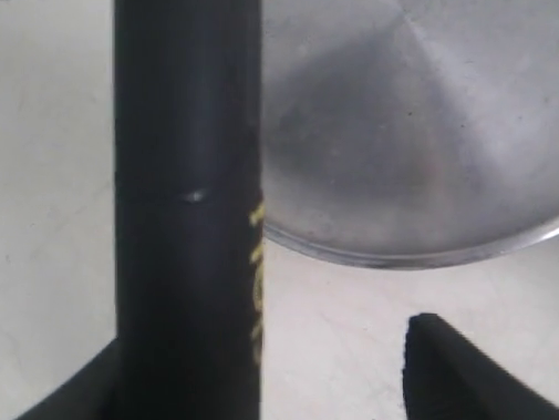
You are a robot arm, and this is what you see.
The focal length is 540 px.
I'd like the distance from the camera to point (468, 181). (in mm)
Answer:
approximately 185 millimetres
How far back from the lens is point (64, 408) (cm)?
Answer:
approximately 8.1 centimetres
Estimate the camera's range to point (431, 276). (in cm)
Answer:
approximately 18.6 centimetres
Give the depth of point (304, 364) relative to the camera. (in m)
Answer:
approximately 0.196 metres
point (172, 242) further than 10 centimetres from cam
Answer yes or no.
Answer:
no
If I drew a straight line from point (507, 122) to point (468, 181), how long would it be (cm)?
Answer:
approximately 2.4 centimetres
